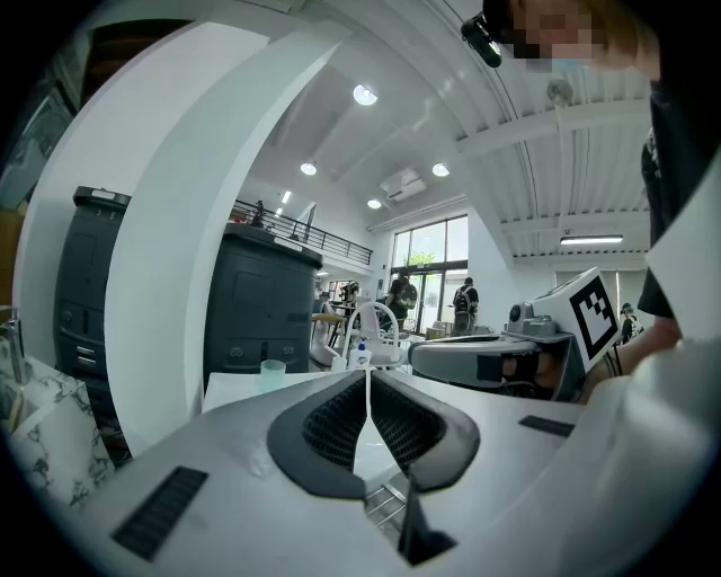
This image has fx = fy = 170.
(1) which one is more distant the point at (478, 272) or the point at (399, 406)
Solution: The point at (478, 272).
(2) Which is further into the scene, the point at (433, 161) or the cup seen at (272, 373)?
Solution: The point at (433, 161).
(3) Depth-wise, the point at (357, 227) or the point at (318, 218): which comes first?
Solution: The point at (318, 218).
(4) Of the point at (425, 202) and the point at (488, 225), which is a longer way from the camera?
Solution: The point at (425, 202).
(5) I'm wondering how far the point at (318, 218) is from the cup seen at (272, 373). No need to be exact.
Solution: 22 ft.
(6) If you stretched a string from the point at (478, 272) straight to the point at (399, 406), how long would it be? No need to be exact.
Solution: 19 ft.
